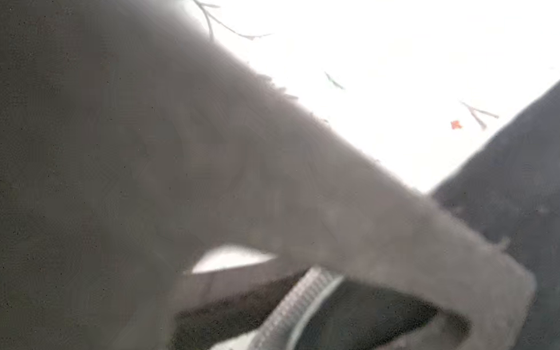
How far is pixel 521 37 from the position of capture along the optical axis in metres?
0.128

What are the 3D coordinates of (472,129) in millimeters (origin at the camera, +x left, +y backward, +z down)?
(-59, -119, -12)

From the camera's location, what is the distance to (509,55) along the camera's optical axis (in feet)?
0.414

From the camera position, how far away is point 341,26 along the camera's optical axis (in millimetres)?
146

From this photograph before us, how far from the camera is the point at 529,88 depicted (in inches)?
4.74

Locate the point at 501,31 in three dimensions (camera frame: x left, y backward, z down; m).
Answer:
(-0.072, -0.130, -0.042)

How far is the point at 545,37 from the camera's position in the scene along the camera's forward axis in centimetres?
12.6

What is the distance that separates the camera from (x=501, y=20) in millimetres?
132

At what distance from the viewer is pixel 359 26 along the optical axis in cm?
14.4

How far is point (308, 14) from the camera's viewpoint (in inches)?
5.97

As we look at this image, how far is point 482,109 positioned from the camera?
12.1cm

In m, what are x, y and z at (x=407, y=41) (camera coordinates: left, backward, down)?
(-0.043, -0.137, -0.041)
